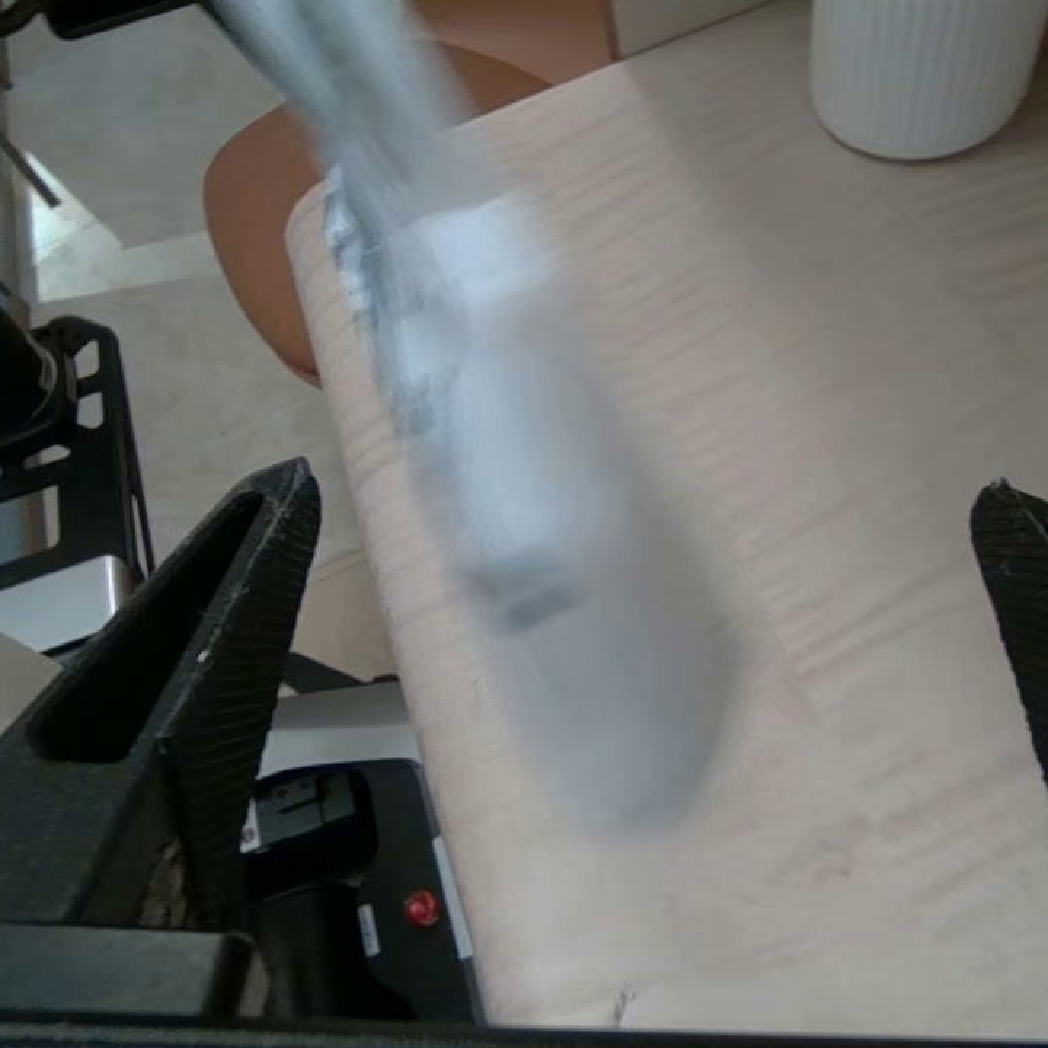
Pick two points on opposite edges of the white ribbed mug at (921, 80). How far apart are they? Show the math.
True size: about 8.7 cm
Edges: (811, 80), (1028, 80)
Apparent size = 1028 - 811 = 217 px
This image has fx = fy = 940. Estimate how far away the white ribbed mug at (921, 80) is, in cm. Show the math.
Distance from the camera = focal length * true size / apparent size = 940 * 8.7 / 217 = 37.7 cm
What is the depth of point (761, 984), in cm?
25.6
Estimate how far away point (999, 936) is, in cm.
24.9
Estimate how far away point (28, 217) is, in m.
2.12
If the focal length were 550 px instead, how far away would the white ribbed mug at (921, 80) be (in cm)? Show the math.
Distance from the camera = focal length * true size / apparent size = 550 * 8.7 / 217 = 22.1 cm
